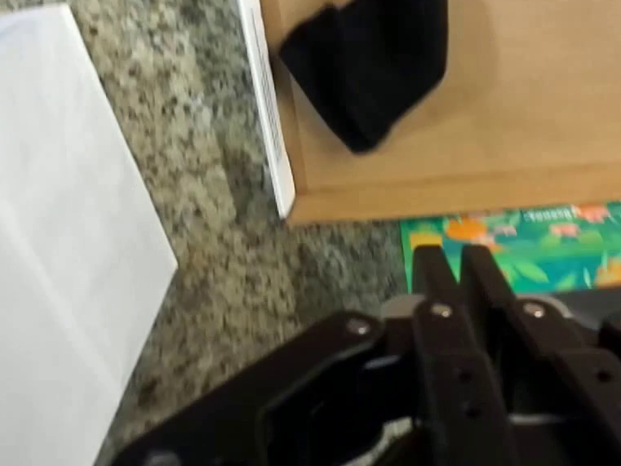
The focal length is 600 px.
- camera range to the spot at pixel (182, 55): 431 millimetres.
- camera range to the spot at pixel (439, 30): 389 millimetres.
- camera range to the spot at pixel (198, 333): 580 millimetres.
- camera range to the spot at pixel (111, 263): 434 millimetres.
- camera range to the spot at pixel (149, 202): 504 millimetres.
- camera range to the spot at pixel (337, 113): 429 millimetres.
